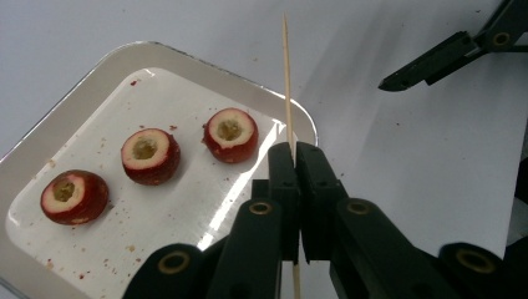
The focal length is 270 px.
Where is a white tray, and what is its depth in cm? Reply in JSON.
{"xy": [151, 87], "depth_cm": 18.5}
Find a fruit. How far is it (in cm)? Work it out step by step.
Position in the image: (151, 147)
Opposite edges: (121, 156), (179, 156)
Apparent size = 179 - 121 = 58 px
Real size ~ 3.0 cm
Depth = focal length * real size / apparent size = 270 * 3.0 / 58 = 14.0 cm
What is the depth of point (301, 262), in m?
0.139
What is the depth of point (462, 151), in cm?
16.8
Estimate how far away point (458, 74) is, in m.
0.192
